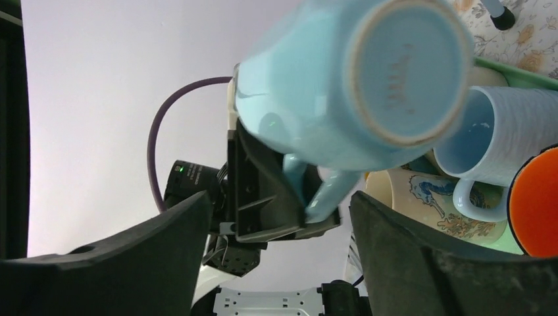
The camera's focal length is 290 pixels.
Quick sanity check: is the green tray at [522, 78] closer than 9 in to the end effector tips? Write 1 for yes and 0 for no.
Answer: 0
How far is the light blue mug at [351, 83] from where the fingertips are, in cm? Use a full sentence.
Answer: The Euclidean distance from the gripper fingertips to the light blue mug at [351, 83] is 8.0 cm.
